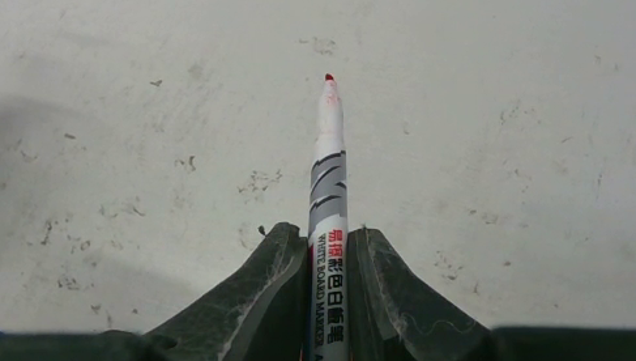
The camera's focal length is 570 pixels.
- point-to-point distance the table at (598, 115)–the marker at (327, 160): 36.1 cm
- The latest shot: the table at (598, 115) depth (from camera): 43.7 cm
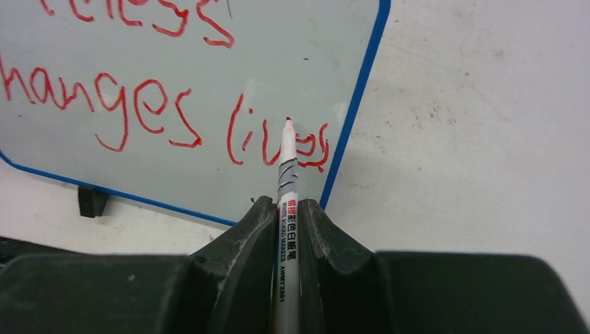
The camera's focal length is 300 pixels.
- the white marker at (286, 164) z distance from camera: 15.4 cm
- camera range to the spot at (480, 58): 36.2 cm
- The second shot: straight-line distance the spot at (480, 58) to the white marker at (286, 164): 33.7 cm
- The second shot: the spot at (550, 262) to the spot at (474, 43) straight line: 25.9 cm
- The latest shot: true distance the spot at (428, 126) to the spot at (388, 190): 8.8 cm
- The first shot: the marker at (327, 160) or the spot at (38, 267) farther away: the spot at (38, 267)
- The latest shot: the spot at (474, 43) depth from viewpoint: 36.8 cm
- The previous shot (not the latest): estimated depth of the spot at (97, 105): 53.3 cm
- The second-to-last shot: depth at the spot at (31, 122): 53.8 cm
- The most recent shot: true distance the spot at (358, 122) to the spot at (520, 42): 23.9 cm
